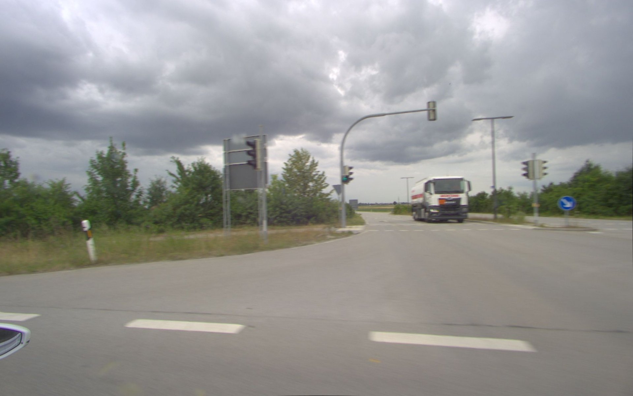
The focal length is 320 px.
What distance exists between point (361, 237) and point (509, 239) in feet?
16.9

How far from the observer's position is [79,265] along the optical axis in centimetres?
779

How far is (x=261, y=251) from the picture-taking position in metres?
9.50

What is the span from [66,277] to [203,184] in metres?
14.5

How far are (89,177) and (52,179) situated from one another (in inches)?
63.5

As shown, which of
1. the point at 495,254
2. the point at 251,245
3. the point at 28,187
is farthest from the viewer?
the point at 28,187

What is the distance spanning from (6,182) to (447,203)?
942 inches

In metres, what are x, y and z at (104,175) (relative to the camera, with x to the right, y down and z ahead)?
(-11.71, -1.49, 17.81)

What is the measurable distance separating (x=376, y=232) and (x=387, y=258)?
7139 mm

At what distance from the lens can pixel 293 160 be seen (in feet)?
79.2

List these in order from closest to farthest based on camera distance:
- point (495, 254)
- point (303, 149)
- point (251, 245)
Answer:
point (495, 254)
point (251, 245)
point (303, 149)

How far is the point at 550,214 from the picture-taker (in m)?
32.7

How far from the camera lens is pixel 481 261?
7.43 metres

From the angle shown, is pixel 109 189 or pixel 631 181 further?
pixel 631 181

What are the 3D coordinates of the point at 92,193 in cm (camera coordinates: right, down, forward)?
(-1257, -58, 1813)

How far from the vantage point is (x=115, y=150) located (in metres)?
18.8

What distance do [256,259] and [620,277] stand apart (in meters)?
7.28

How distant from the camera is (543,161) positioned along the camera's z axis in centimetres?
1647

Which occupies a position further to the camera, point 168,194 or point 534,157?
point 168,194

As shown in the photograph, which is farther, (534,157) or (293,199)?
(293,199)

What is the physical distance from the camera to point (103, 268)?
7387 millimetres

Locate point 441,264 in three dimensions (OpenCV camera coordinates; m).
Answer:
(2.72, 1.26, 7.09)

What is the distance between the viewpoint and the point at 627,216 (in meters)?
23.9
